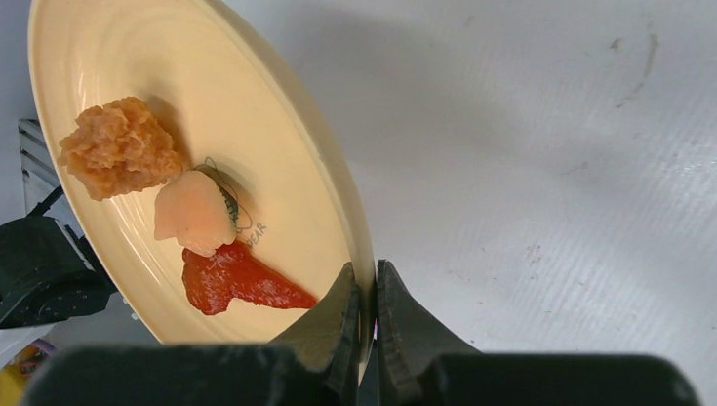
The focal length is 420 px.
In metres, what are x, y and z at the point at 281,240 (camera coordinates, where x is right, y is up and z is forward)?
(-0.031, -0.015, 0.171)

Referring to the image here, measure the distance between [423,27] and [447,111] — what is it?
0.170 feet

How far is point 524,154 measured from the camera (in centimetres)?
23.6

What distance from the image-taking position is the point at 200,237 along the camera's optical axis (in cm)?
17.7

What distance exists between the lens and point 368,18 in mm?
273

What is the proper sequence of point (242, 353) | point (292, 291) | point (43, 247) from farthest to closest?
point (43, 247) > point (292, 291) > point (242, 353)

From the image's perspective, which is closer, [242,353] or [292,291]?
[242,353]

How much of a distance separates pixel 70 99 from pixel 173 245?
0.081 metres

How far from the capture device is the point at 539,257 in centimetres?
24.1

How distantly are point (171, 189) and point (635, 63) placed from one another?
225 millimetres

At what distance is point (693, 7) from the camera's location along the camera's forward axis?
0.185m

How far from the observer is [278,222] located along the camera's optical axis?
0.168 m

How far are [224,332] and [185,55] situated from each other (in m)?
0.136

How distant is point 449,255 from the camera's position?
27.2cm

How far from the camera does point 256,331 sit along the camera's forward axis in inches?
8.03

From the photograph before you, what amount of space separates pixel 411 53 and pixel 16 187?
65.1cm

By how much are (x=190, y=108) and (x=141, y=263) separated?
109mm

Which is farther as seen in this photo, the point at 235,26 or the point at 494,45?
the point at 494,45

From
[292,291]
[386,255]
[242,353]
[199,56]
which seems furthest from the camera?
[386,255]

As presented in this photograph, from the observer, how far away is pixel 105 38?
0.573 feet

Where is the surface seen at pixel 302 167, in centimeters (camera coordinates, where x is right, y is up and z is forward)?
(-1.9, 1.2, 14.7)

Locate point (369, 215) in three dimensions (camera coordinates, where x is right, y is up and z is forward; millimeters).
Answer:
(8, -9, 300)
